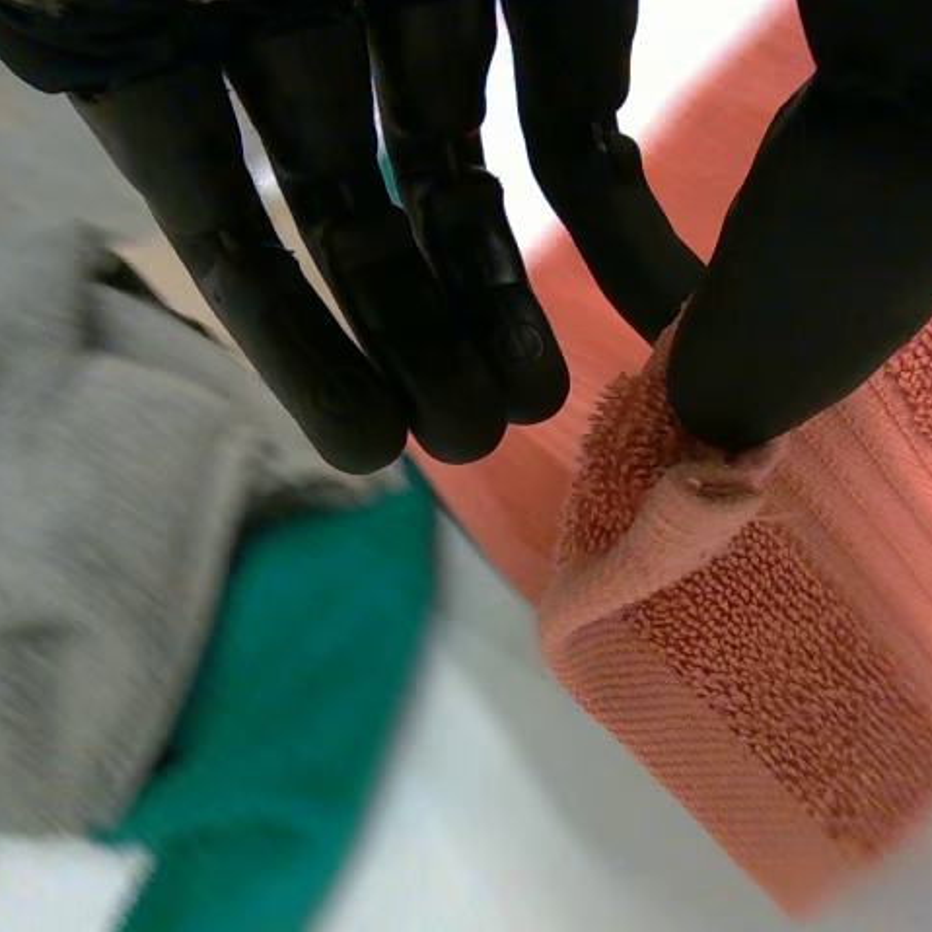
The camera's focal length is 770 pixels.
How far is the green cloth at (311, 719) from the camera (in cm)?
23.4
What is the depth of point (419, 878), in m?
0.228
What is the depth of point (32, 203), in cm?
53.9
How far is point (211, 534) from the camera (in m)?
0.223
